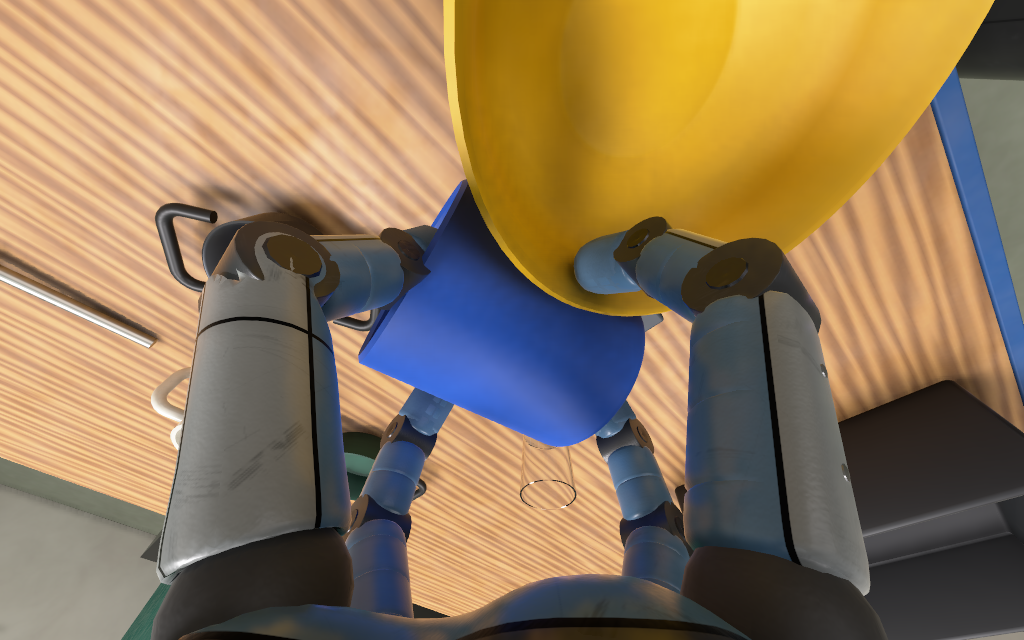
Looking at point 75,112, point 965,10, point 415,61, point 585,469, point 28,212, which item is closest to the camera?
point 965,10

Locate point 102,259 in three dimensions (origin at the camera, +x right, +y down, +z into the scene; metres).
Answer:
(-0.372, -0.055, 0.330)

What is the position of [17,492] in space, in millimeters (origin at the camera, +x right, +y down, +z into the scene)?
(-2989, 1043, 2192)

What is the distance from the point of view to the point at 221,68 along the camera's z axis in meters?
0.242

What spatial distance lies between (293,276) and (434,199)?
0.799 feet

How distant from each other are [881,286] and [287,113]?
499mm

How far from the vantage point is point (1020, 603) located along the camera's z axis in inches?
19.36

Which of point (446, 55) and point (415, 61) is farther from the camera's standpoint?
point (415, 61)

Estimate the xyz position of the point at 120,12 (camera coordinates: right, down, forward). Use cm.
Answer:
(-24.5, -19.2, 22.7)

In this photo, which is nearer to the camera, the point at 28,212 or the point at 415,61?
the point at 415,61

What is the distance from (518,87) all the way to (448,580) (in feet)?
2.868

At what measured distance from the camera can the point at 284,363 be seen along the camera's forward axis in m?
0.052

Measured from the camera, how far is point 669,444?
0.455 meters

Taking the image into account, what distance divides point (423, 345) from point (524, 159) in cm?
6.8

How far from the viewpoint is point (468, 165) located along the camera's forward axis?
3.14 inches

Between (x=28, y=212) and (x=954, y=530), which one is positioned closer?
(x=28, y=212)

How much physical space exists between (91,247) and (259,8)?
0.894 feet

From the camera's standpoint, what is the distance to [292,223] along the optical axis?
28.3 cm

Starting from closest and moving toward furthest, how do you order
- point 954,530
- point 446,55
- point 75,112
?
1. point 446,55
2. point 75,112
3. point 954,530

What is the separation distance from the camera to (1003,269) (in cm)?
30.1

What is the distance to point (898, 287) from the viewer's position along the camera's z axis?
0.317 metres

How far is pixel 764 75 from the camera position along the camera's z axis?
0.130 meters

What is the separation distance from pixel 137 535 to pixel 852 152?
3.816 metres
